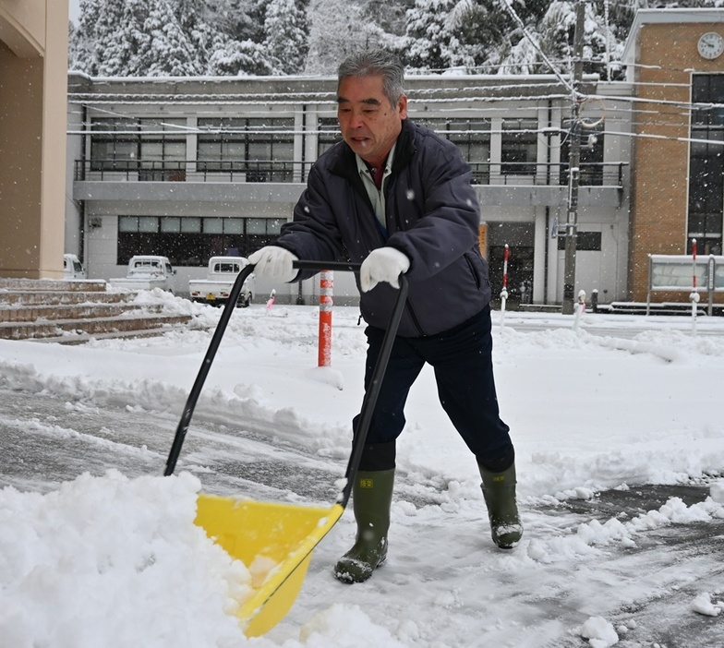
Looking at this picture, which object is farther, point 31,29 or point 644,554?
point 31,29

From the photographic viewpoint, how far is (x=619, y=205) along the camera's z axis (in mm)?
28547

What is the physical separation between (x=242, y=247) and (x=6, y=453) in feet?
87.7

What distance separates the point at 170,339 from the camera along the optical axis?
1132cm

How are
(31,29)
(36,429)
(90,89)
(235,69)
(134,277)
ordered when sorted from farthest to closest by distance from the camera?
(235,69)
(90,89)
(134,277)
(31,29)
(36,429)

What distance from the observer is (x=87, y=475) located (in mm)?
2379

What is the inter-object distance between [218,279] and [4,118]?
39.6ft

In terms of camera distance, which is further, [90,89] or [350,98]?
[90,89]

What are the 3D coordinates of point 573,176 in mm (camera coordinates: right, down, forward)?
(6322, -4394, 23828)

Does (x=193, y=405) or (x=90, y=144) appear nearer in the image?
(x=193, y=405)

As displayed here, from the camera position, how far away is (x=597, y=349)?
11453mm

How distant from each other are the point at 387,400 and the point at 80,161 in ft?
101

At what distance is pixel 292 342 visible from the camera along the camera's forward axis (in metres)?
11.8

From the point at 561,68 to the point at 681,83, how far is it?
25.4 feet

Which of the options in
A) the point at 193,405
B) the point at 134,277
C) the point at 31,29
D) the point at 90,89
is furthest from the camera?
the point at 90,89

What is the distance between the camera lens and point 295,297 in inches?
1180

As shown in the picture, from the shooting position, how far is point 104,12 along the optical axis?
130 feet

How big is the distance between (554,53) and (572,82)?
43.0 ft

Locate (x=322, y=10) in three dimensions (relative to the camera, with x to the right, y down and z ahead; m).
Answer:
(-1.89, -15.07, 38.41)

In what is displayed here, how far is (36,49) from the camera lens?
12.7 metres

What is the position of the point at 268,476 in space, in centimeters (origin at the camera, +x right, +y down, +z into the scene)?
(-51, 83, 431)

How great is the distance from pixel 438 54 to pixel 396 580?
36.6m

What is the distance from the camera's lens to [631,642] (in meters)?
2.44
